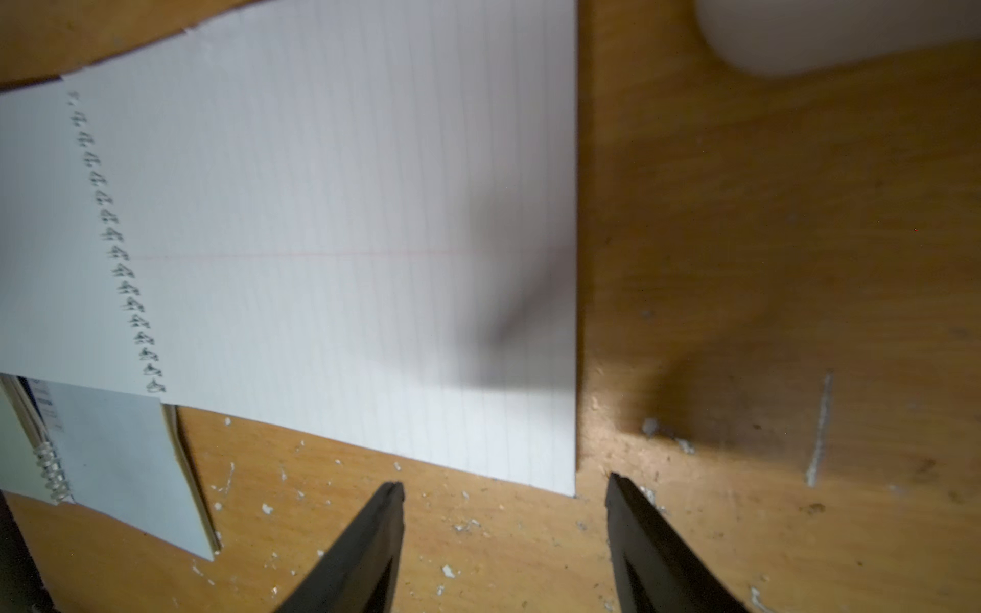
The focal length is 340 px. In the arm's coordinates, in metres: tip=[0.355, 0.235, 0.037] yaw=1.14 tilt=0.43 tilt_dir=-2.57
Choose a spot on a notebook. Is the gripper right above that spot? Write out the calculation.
Notebook: at (287, 194)
Spot straight below the gripper: (525, 439)
Offset right in the image ~ -0.093 m
Offset up in the image ~ 0.078 m
Image right, in the arm's axes = (cos(yaw), sin(yaw)) = (cos(1.14), sin(1.14)) = (0.418, 0.909)
Image up, in the arm's axes = (-sin(yaw), cos(yaw)) = (-0.909, 0.418)
Move = offset right * image right + offset up * image up = -0.093 * (0.418, 0.909) + 0.078 * (-0.909, 0.418) = (-0.110, -0.052) m
Goal = tip + move = (0.355, 0.235) + (-0.110, -0.052) = (0.245, 0.183) m
Distance to move = sqrt((-0.110)**2 + (-0.052)**2) = 0.122 m
Lined up (within 0.02 m)? 0.122 >= 0.02, so no
